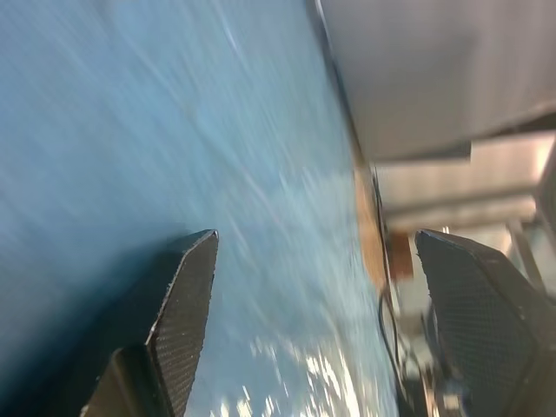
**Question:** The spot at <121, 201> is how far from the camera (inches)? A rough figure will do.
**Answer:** 3 inches.

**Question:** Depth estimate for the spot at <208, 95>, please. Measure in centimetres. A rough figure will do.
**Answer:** 13 centimetres.

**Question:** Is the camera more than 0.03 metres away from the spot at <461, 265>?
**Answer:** Yes.

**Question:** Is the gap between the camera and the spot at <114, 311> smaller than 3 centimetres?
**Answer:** No.

